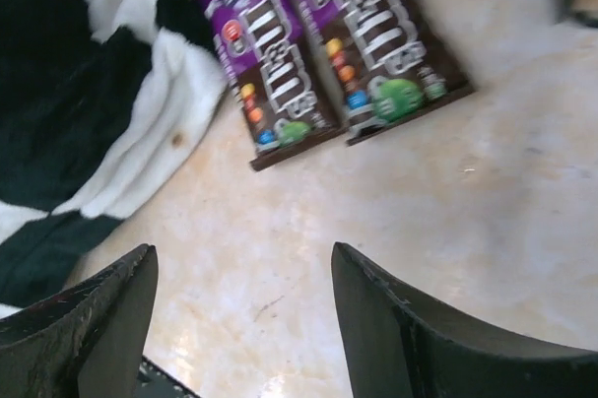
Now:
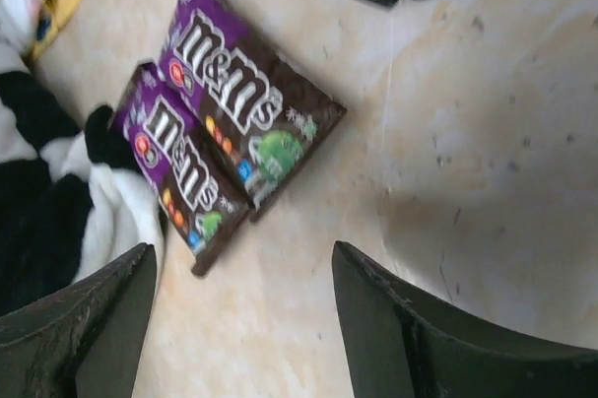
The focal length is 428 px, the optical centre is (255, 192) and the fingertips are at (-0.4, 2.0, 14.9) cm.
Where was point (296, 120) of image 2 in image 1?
[426, 78]
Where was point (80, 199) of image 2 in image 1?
[138, 59]
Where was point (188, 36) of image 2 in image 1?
out of view
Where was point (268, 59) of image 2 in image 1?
[416, 11]
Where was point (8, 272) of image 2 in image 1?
[60, 110]
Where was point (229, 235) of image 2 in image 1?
[309, 146]
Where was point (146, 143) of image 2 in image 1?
[237, 31]
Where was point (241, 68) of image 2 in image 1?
[391, 10]
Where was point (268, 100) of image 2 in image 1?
[409, 50]
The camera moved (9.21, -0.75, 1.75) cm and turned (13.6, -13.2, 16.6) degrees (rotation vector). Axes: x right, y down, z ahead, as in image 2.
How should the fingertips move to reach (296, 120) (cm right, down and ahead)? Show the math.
Same point in image 1: (426, 78)
Lens distortion: small
Corrected for the turn = (426, 78) rotated by (-13.6, 13.2, -16.6) degrees = (511, 113)
Disparity in x = 511 - 296 = 215 px
Pixels from centre = 511 - 255 = 256 px
Depth = (focal length * move right - pixels from centre * move ahead) / disparity = (428 * 9.21 - 256 * 1.75) / 215 = (3941.88 - 448) / 215 = 3493.88 / 215 = 16.3 cm
Right of the camera = (x - centre x) * depth / focal length = (296 - 255) * 16.3 / 428 = 1.6 cm
Down from the camera = (y - centre y) * depth / focal length = (120 - 192) * 16.3 / 428 = -2.7 cm
Offset = (right, down, depth) - fingertips = (1.6, -2.7, 16.3) - (-0.4, 2.0, 14.9) = (2.0, -4.7, 1.4) cm
Between the fingers? no
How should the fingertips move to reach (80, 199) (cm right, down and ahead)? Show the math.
Same point in image 1: (138, 59)
Lens distortion: small
Corrected for the turn = (138, 59) rotated by (-13.6, 13.2, -16.6) degrees = (225, 189)
Disparity in x = 225 - 80 = 145 px
Pixels from centre = 225 - 255 = -30 px
Depth = (focal length * move right - pixels from centre * move ahead) / disparity = (428 * 9.21 - (-30) * 1.75) / 145 = (3941.88 - (-52.5)) / 145 = 3994.38 / 145 = 27.5 cm
Right of the camera: about -11.4 cm
Down from the camera: about 0.4 cm
Offset = (right, down, depth) - fingertips = (-11.4, 0.4, 27.5) - (-0.4, 2.0, 14.9) = (-11.0, -1.6, 12.6) cm
Between the fingers? no
